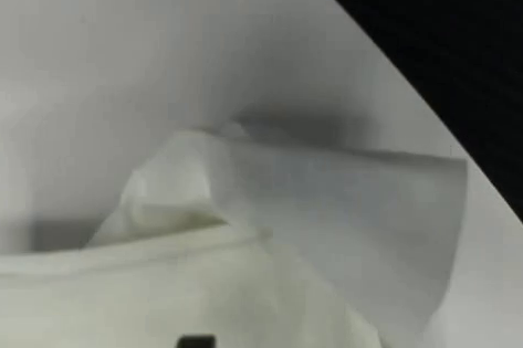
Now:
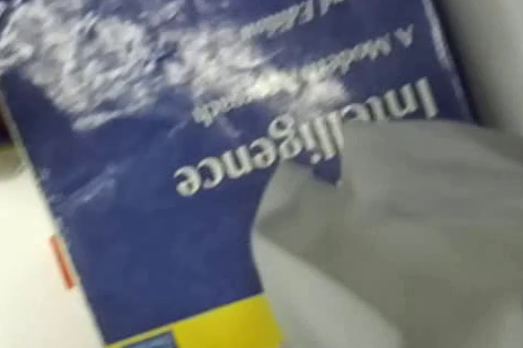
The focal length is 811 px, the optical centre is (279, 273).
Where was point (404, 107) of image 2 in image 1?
out of view
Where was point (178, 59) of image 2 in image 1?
out of view
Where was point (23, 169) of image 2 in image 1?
out of view
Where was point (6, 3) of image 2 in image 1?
out of view
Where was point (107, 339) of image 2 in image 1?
out of view
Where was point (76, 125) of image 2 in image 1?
out of view
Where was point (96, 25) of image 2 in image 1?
out of view
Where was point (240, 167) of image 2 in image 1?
out of view
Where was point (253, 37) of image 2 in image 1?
out of view
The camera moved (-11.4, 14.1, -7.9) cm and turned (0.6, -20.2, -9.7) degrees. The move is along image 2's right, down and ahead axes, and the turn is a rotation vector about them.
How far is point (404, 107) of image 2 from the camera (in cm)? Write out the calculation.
Match in image 1: out of view, so can't triangulate
Depth by eye ≈ 31.2 cm
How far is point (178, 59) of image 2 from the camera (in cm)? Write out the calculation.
Match in image 1: out of view, so can't triangulate
Depth by eye ≈ 31.9 cm
